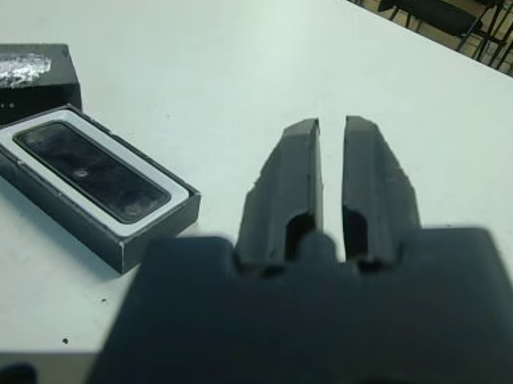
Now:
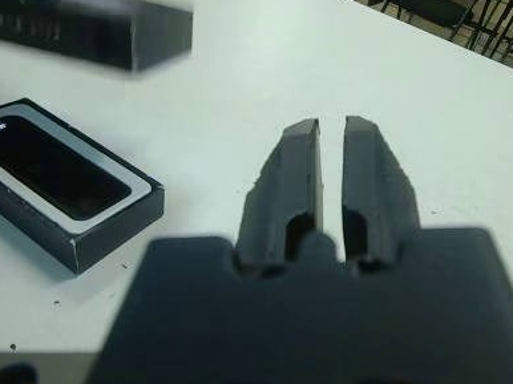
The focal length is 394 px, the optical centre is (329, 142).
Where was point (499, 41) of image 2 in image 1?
[507, 51]
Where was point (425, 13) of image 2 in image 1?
[434, 21]
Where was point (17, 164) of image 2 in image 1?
[66, 168]
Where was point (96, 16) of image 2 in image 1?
moved
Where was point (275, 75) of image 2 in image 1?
[296, 85]
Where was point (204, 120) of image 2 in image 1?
[230, 128]
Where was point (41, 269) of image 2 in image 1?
[88, 268]
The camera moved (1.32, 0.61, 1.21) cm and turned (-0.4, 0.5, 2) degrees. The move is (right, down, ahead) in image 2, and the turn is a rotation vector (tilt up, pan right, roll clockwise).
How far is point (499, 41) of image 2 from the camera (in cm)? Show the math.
In image 1: (507, 51)
Lens distortion: small
Without the rotation = (507, 51) rotated by (0.4, -0.5, -2) degrees = (500, 42)
Shift in x = 500 - 499 = 1 px, too small to triangulate
Estimated depth ~ 263.3 cm
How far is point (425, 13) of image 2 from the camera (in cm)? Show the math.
In image 1: (434, 21)
Lens distortion: small
Without the rotation = (434, 21) rotated by (0.4, -0.5, -2) degrees = (426, 15)
Shift in y = 15 - 13 = 2 px, too small to triangulate
Estimated depth ~ 233.0 cm
